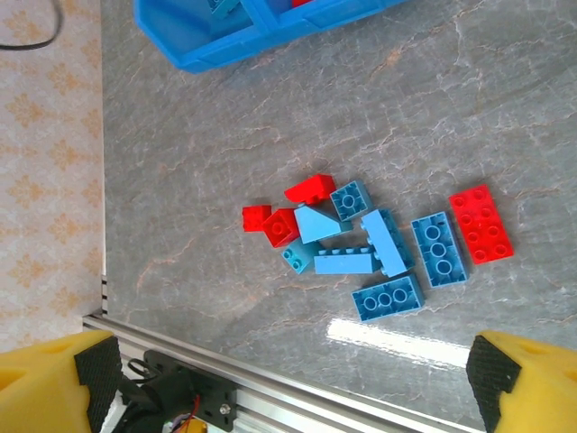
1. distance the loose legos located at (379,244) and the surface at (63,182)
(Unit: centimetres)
~62.7 cm
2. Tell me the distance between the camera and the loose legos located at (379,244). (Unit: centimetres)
~33.6 cm
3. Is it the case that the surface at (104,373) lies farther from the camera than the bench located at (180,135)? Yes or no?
no
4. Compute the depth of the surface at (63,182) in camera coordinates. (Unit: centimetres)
~67.2 cm
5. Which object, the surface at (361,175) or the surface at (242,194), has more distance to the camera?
the surface at (242,194)
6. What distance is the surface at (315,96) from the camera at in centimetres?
~40.4 cm
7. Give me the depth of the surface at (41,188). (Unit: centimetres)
~64.0 cm
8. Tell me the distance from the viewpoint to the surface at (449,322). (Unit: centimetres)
~33.3 cm
